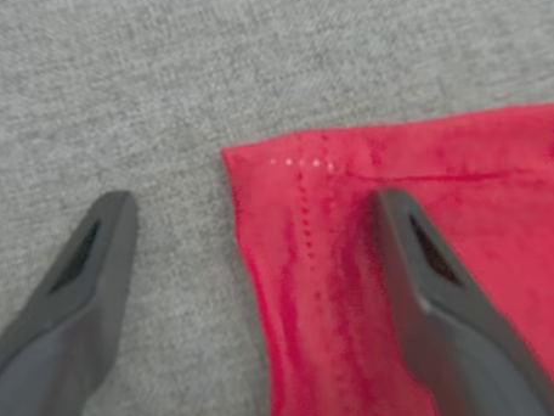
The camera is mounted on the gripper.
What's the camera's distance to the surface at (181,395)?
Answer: 9.5 centimetres
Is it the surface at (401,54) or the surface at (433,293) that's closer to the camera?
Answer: the surface at (433,293)
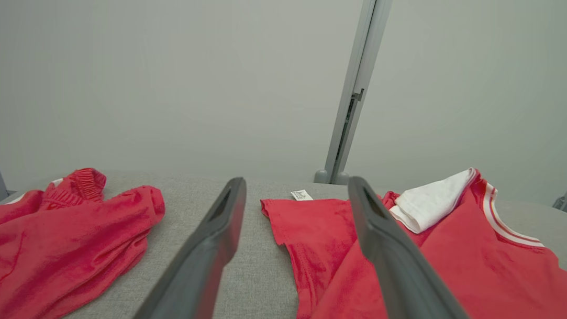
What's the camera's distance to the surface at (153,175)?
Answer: 41.9 centimetres
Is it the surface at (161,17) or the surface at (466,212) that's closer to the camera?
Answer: the surface at (466,212)
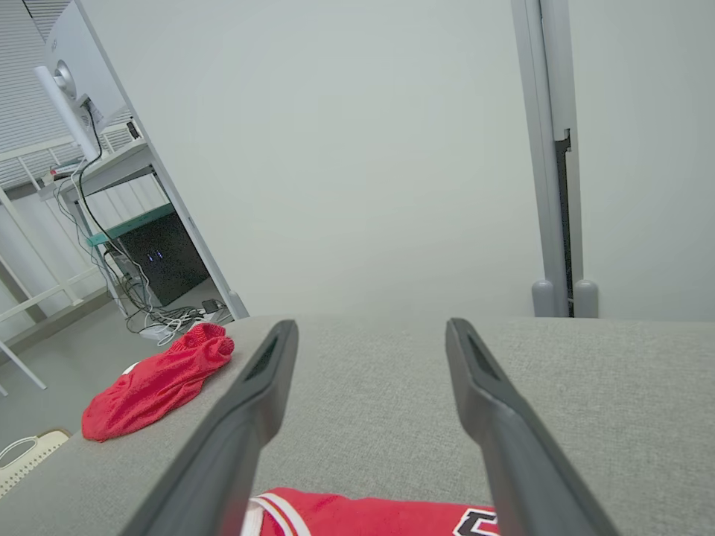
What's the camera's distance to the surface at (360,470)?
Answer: 28.0 centimetres
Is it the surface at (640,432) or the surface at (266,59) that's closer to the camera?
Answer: the surface at (640,432)
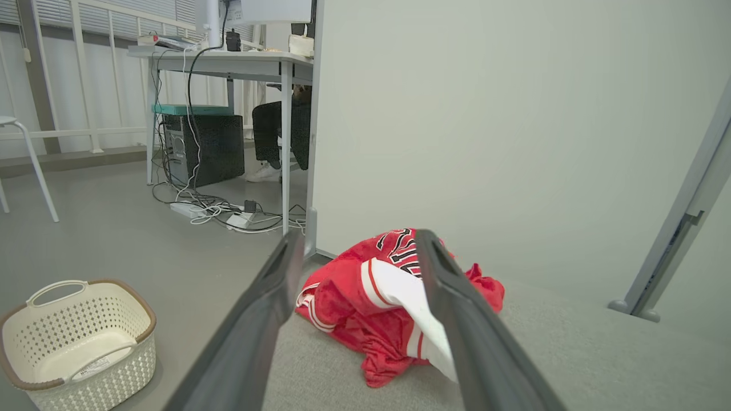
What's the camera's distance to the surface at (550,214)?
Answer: 71.4 centimetres
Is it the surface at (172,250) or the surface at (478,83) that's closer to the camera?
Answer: the surface at (478,83)
